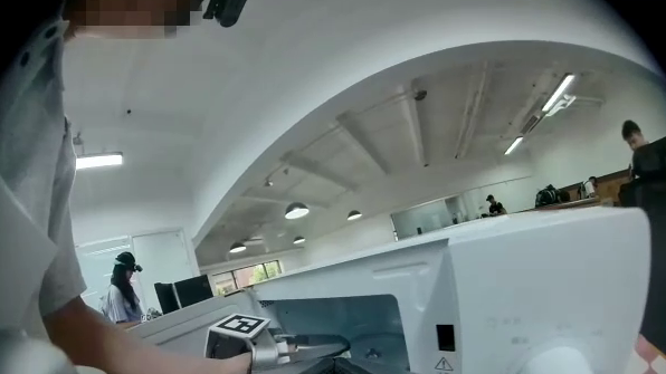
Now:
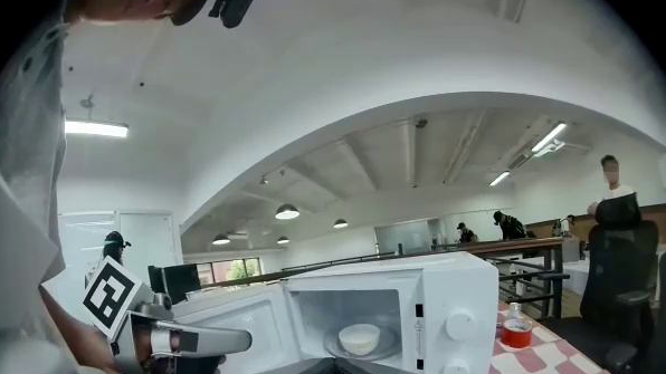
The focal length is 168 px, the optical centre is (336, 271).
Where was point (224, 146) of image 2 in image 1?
[219, 154]
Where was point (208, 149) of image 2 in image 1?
[206, 160]
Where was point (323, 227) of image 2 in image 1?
[337, 221]
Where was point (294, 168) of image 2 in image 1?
[297, 165]
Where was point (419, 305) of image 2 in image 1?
[445, 322]
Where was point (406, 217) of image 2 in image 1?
[421, 199]
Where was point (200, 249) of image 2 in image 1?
[219, 259]
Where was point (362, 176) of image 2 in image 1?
[369, 163]
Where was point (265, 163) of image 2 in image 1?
[260, 162]
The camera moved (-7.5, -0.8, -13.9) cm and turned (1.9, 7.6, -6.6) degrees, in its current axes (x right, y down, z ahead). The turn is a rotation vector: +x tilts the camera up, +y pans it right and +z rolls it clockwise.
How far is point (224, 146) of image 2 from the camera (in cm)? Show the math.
Match in image 1: (219, 154)
Lens distortion: too large to triangulate
Depth by eye ≈ 158.8 cm
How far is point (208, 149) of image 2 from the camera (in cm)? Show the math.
Match in image 1: (206, 160)
Lens distortion: too large to triangulate
Depth by eye ≈ 170.8 cm
